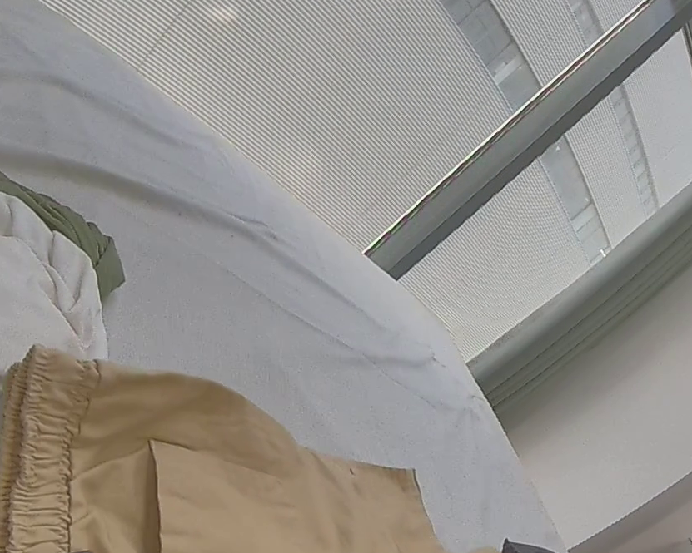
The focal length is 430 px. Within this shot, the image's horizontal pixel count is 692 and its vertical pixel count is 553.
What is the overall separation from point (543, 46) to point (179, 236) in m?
1.41

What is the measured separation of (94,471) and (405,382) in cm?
68.1

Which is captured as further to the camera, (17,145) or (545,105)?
(545,105)

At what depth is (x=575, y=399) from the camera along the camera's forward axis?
1917 mm

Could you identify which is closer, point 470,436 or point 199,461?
point 199,461

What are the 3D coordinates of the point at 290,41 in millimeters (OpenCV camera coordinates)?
(-140, -658, 1134)

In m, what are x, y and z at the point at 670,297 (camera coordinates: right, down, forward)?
(1.577, 0.053, 1.854)

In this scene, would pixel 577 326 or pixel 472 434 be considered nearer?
pixel 472 434

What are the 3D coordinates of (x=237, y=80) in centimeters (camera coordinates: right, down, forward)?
(-28.7, -55.4, 114.0)

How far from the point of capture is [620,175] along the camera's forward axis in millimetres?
1595

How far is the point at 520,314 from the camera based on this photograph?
1.88 meters

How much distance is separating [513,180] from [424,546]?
1.36 m

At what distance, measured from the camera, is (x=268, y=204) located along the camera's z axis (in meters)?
0.93

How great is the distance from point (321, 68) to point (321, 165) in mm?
295

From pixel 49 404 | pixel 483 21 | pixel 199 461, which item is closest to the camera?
pixel 49 404

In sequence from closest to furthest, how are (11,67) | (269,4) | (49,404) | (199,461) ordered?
(49,404) < (199,461) < (11,67) < (269,4)

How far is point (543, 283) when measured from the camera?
181.4cm

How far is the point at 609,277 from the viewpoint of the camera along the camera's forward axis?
68.45 inches

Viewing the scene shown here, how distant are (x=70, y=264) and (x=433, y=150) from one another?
1361mm

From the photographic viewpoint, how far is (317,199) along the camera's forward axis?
1422 millimetres

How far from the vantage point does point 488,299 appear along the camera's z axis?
1.78 meters

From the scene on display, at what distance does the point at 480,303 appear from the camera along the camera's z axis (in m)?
1.79

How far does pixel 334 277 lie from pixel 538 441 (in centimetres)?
160.4
